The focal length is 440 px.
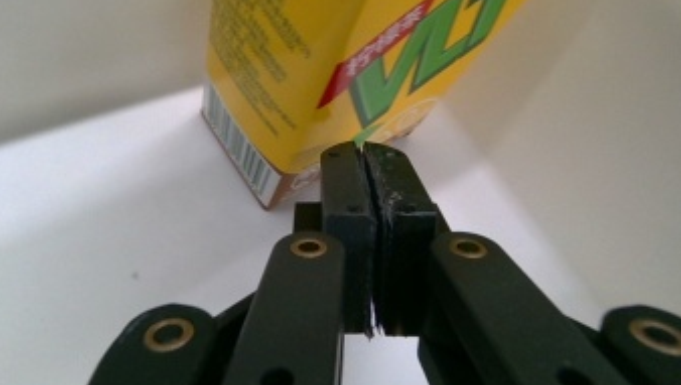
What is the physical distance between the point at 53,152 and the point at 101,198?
21 millimetres

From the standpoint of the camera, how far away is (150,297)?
0.381ft

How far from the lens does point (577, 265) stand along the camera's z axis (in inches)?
6.03

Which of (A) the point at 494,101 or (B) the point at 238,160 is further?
(A) the point at 494,101

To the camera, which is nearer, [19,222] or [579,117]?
[19,222]

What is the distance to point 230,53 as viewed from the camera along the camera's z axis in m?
0.104

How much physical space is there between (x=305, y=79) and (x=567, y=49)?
0.282 feet

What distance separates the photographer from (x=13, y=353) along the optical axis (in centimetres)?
10.2

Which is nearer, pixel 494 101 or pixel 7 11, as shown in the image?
pixel 7 11

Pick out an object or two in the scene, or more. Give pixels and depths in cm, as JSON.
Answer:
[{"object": "yellow carton", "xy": [363, 31], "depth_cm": 7.5}]

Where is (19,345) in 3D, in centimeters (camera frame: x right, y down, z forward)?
(-7.8, 3.7, 10.3)

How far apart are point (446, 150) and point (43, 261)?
13.6 centimetres

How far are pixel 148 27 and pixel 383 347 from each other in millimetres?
114

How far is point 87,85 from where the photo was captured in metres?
0.123

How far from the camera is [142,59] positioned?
12.6 centimetres

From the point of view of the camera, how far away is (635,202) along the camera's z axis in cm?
13.1

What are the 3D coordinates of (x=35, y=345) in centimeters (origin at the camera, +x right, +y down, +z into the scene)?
(-7.5, 3.8, 10.4)

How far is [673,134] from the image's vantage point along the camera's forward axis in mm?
117
